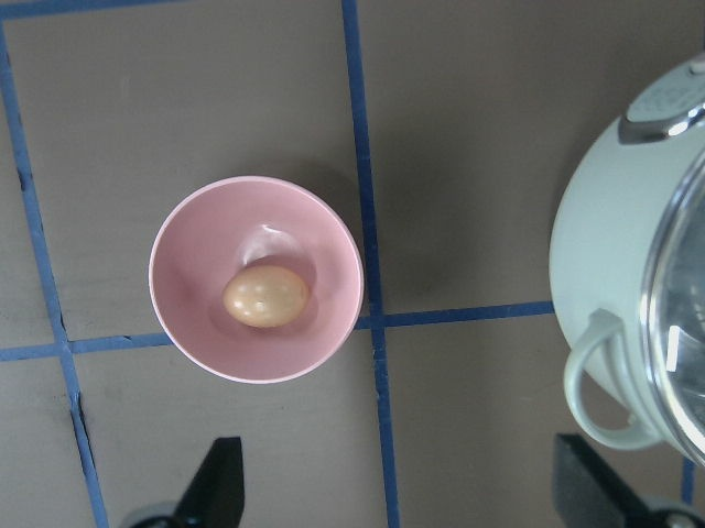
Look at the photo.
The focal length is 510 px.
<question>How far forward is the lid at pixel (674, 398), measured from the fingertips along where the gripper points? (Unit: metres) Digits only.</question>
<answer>0.086</answer>
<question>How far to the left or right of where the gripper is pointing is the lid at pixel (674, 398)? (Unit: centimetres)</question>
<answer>right by 14.3</answer>
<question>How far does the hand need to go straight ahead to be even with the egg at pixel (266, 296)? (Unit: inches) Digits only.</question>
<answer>7.3</answer>
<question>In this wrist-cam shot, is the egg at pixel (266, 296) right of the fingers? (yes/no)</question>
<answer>no</answer>
